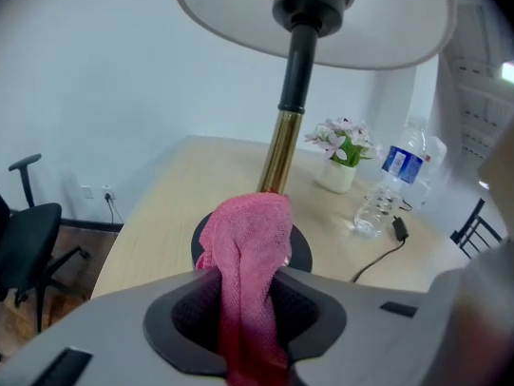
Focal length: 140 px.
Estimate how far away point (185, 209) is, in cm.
20.9
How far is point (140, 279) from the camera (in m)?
0.110
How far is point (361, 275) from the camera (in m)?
0.144
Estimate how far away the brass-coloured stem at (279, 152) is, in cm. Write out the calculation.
True span ≈ 1.6 cm
Edge pixels: (269, 149), (292, 156)
Span in pixels = sqrt((292 - 269)^2 + (156 - 149)^2) = 24 px
Distance = focal length * true span / span in pixels = 140 * 1.6 / 24 = 9.3 cm
